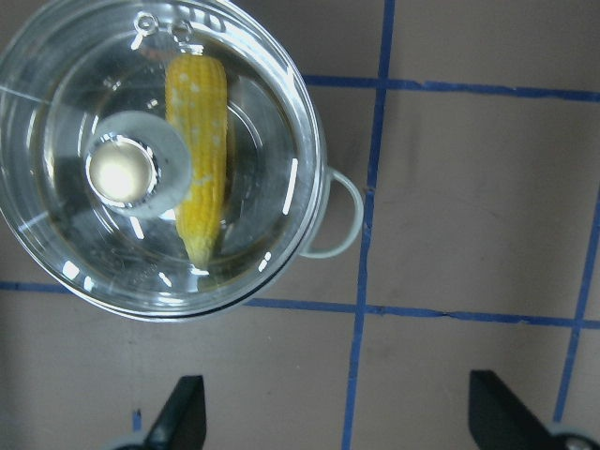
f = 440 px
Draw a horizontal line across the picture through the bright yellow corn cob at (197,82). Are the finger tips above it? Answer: No.
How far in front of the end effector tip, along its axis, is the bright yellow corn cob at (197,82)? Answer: Close to 7.9 in.
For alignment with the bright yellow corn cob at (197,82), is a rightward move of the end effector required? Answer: no
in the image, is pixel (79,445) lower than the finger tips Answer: Yes.
